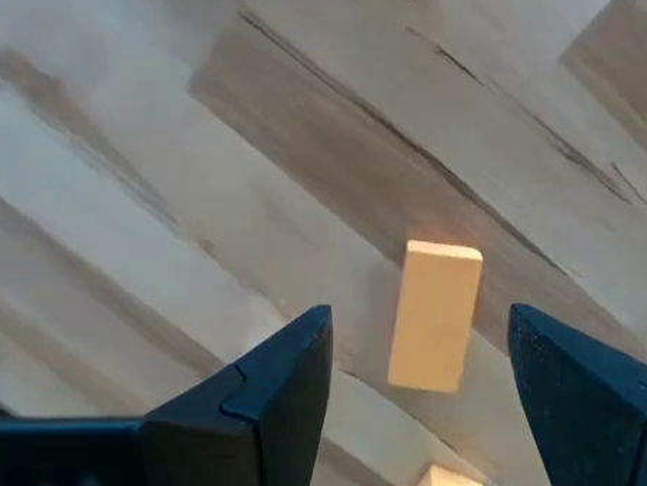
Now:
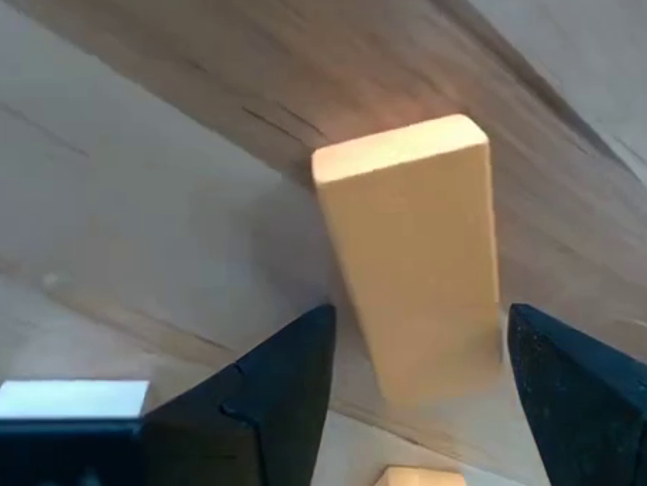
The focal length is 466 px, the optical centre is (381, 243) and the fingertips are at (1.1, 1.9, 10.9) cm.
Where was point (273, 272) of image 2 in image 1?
[373, 306]
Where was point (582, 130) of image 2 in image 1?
[546, 260]
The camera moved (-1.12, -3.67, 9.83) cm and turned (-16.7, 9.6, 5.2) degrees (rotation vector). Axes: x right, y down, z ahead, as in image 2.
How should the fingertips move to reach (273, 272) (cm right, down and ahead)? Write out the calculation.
Match in image 1: (373, 306)
Lens distortion: small
Corrected for the turn = (373, 306) rotated by (16.7, -9.6, -5.2) degrees = (293, 173)
Shift in y = 173 − 272 = -99 px
Pixels from centre = 173 − 243 = -70 px
Depth = (focal length × move down − pixels from centre × move ahead) / shift = (466 × (-3.67) − (-70) × 9.83) / (-99) = (-1710.22 − (-688.1)) / (-99) = -1022.12 / (-99) = 10.3 cm
Right of the camera = (x − centre x) × depth / focal length = (273 − 381) × 10.3 / 466 = -2.4 cm
Down from the camera = (y − centre y) × depth / focal length = (272 − 243) × 10.3 / 466 = 0.6 cm
From the fingertips = (right, down, depth) − fingertips = (-2.4, 0.6, 10.3) − (1.1, 1.9, 10.9) = (-3.5, -1.3, -0.6) cm
Would the fingertips close on that exact spot? maybe
